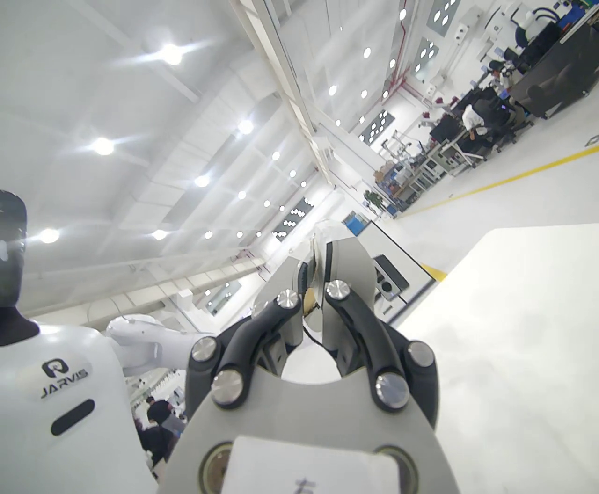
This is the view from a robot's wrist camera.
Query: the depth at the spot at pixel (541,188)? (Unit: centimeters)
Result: 184.9 centimeters
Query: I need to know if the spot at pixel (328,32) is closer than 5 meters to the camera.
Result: Yes
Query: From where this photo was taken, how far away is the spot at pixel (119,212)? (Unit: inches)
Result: 126.2 inches
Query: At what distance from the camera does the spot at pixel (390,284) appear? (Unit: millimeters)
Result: 331 millimeters
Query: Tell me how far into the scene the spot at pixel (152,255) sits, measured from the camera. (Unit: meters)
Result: 4.523 meters
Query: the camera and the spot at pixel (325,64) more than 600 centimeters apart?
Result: No
